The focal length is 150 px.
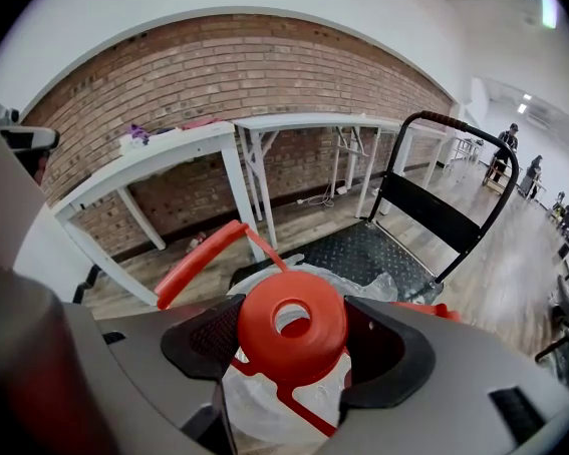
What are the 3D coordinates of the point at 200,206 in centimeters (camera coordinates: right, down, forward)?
(-64.6, -15.5, 107.7)

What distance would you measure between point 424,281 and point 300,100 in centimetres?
132.5

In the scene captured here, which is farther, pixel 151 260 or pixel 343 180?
pixel 343 180

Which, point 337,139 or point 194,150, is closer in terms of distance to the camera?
point 194,150

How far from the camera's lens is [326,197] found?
1411mm

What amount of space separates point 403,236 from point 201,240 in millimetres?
1561

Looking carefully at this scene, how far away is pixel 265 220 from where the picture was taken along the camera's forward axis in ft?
4.073

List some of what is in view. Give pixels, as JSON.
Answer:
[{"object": "red handle", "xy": [201, 255]}]

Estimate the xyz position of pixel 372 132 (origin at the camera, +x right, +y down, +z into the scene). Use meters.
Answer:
(0.882, -0.956, 1.233)

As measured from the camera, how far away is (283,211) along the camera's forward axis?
129.8 cm

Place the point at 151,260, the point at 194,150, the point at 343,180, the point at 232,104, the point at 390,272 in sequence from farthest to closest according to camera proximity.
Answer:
the point at 343,180
the point at 151,260
the point at 232,104
the point at 390,272
the point at 194,150

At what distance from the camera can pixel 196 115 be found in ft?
2.319

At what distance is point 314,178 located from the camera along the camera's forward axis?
1335mm

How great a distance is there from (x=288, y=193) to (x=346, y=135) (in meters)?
0.747

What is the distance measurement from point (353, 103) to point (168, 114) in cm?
138.0

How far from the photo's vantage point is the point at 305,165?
1.216 m

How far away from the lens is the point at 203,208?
3.606ft

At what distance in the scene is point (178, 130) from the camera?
59.0 centimetres
